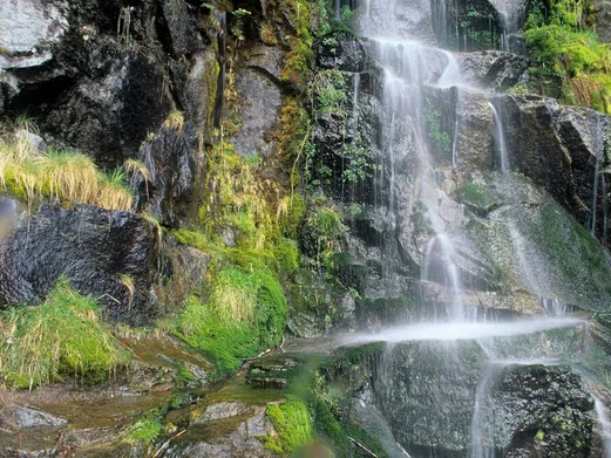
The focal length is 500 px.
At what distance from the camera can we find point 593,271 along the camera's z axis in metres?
8.55

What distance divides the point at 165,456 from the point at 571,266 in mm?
7708

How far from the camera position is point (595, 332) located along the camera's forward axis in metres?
6.86

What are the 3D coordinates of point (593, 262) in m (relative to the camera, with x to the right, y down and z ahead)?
(5.12, 0.60, 8.66)

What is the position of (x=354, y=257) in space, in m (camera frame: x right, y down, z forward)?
(0.82, 0.47, 8.24)

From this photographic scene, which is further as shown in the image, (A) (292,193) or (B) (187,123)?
(A) (292,193)

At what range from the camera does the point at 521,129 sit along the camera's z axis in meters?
10.0

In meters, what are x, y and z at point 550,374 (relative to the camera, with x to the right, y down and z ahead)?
(2.79, 1.66, 5.57)

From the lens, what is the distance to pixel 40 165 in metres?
4.77

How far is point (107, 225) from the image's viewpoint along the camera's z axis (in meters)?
4.89

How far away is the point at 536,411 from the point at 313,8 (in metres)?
8.39

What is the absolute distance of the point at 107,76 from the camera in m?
5.87

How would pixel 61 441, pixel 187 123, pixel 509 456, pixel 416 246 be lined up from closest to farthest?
pixel 61 441
pixel 509 456
pixel 187 123
pixel 416 246

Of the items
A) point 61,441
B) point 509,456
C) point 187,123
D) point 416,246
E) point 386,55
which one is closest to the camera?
point 61,441

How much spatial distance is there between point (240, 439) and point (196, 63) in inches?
223

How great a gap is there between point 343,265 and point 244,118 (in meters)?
3.11

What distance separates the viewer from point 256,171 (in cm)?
832

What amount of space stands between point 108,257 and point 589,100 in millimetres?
11097

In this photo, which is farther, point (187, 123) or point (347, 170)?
point (347, 170)

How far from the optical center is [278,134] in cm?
877

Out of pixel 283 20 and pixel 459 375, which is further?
pixel 283 20

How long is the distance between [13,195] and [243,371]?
105 inches

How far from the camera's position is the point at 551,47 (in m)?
12.1
